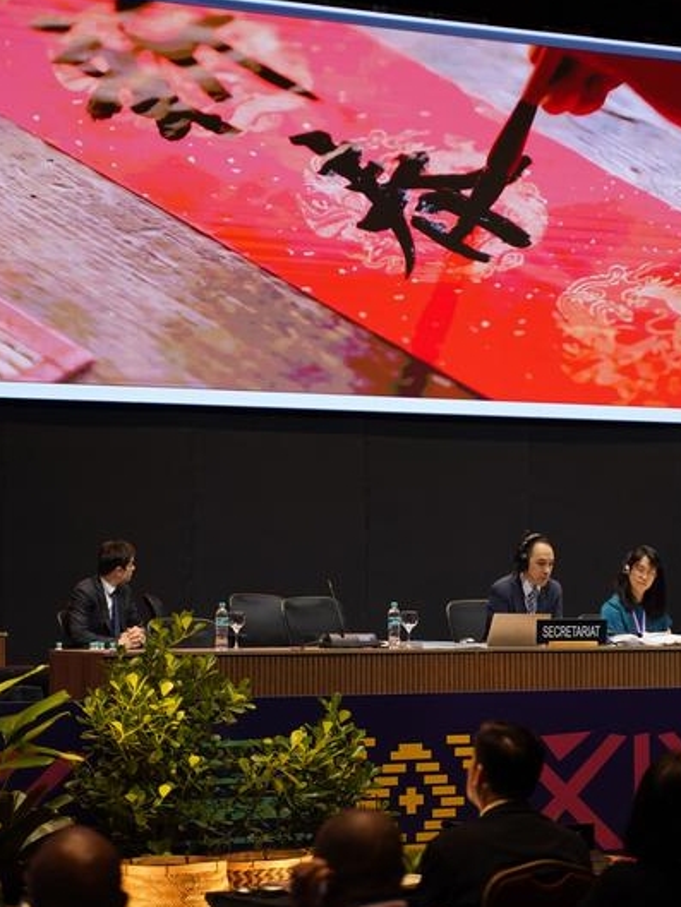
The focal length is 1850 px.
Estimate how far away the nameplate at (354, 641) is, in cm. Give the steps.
Opposite edges: (317, 643), (383, 643)
True size ≈ 23.8 cm
Size in pixels = 383 − 317 = 66 px
Depth = focal length × true size / size in pixels = 1850 × 23.8 / 66 = 667.1 cm
